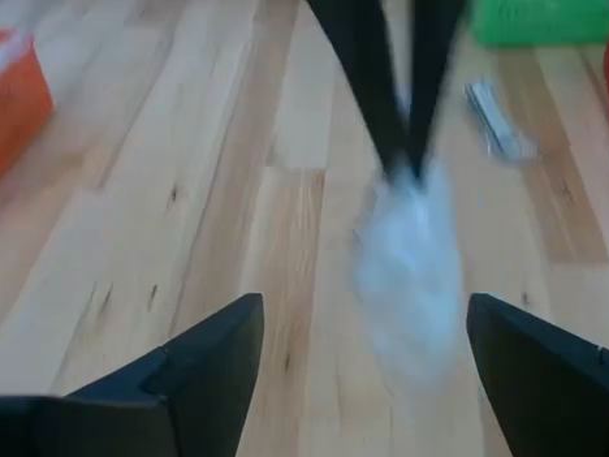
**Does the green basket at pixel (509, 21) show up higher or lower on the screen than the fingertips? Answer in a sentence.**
The green basket at pixel (509, 21) is higher in the photo.

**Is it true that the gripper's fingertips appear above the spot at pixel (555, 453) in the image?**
Yes.

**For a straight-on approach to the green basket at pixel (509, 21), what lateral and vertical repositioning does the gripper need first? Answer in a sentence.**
Move 14.1 cm right and 10.9 cm up to align with the green basket.

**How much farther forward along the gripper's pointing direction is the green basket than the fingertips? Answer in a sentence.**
The green basket is 31.1 cm ahead.

